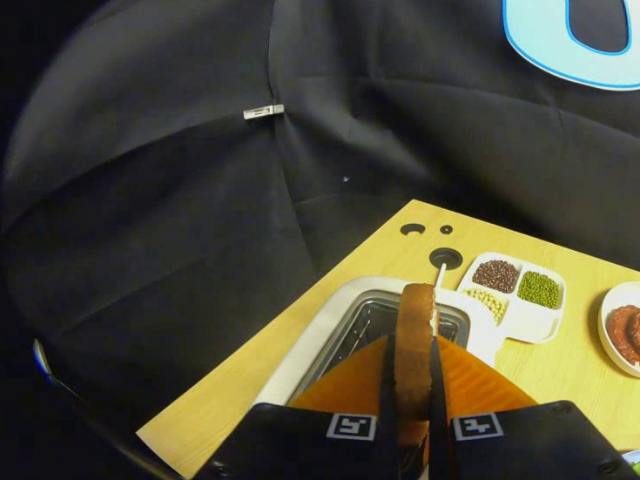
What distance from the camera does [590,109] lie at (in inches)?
9.41

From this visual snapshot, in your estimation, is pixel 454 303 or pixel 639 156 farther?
pixel 639 156

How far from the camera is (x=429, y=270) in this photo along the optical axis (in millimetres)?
392

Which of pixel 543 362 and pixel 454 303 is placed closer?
pixel 454 303

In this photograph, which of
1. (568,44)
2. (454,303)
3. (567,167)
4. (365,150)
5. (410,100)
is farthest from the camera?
(365,150)

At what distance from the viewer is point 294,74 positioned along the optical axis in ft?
1.872

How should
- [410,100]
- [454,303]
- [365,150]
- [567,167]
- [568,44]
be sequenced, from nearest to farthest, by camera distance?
[454,303] → [568,44] → [567,167] → [410,100] → [365,150]

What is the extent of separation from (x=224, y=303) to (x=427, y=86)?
687 mm

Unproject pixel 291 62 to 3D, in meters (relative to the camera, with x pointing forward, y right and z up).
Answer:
(0.551, -0.109, 0.464)

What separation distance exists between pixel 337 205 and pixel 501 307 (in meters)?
0.514

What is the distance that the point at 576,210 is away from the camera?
0.351m

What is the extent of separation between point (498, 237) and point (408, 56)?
16.82 inches

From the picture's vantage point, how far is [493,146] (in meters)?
0.408

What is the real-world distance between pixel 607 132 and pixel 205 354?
95.1 cm

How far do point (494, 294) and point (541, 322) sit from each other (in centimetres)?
7.9

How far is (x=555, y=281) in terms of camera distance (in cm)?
30.2

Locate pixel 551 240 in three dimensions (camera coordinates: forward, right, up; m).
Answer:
(0.420, 0.441, -0.006)

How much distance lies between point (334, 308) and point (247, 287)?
0.527 m

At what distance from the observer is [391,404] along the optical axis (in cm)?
8.2

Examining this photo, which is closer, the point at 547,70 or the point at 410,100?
the point at 547,70

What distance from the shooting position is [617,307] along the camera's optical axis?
22.3 cm

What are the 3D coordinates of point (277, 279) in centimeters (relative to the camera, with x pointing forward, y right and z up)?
(69.4, -10.9, -10.8)

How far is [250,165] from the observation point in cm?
65.8
